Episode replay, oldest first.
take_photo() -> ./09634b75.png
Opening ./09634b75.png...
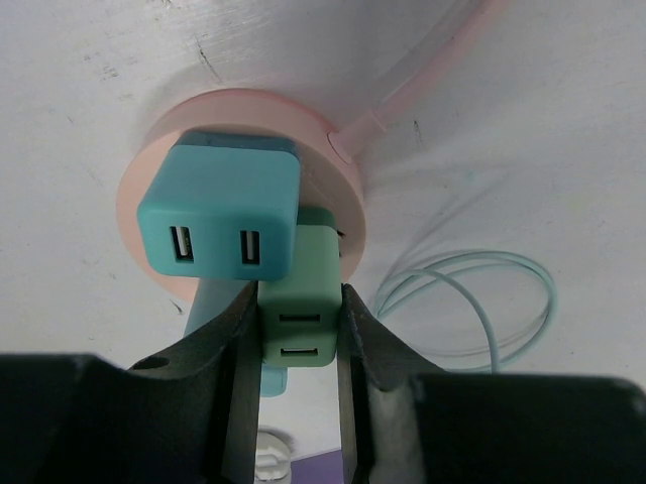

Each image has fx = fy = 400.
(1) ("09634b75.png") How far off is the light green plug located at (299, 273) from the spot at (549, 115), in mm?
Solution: Around 119 mm, point to point.
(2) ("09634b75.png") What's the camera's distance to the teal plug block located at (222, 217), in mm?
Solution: I'd estimate 101 mm.
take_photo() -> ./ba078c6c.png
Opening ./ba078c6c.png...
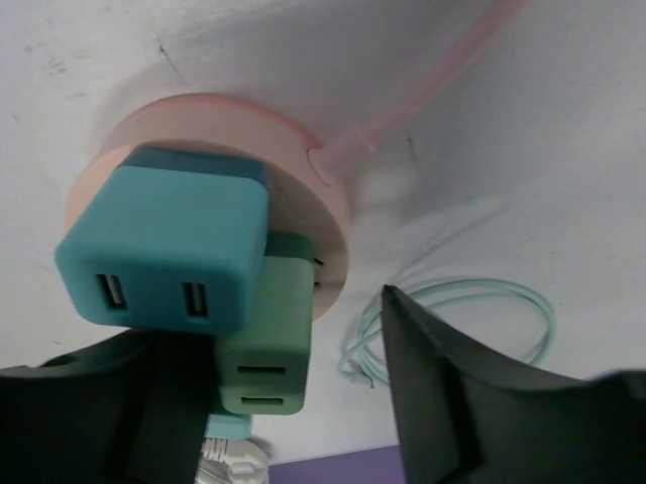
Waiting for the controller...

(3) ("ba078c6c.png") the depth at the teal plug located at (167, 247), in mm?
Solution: Approximately 80 mm.
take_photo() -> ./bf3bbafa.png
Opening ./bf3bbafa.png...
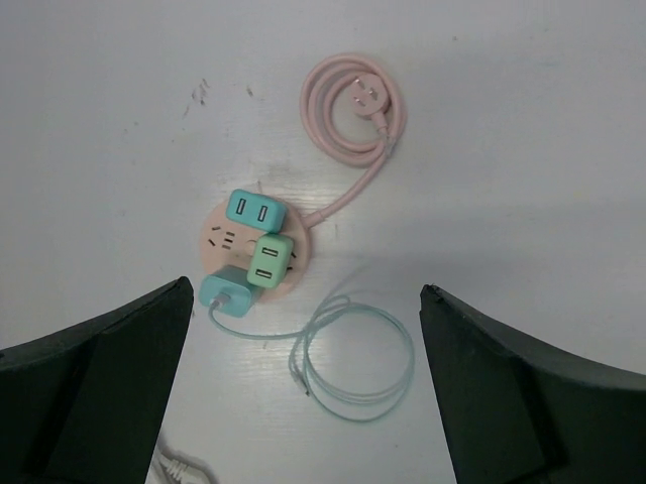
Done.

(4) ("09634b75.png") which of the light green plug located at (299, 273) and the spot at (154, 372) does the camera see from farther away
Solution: My answer is the light green plug located at (299, 273).
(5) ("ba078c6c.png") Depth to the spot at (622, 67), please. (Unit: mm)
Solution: Looks like 119 mm.
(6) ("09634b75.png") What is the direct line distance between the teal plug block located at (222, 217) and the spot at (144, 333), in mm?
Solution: About 179 mm, straight-line.
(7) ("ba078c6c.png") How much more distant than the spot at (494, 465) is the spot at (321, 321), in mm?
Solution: Approximately 152 mm.
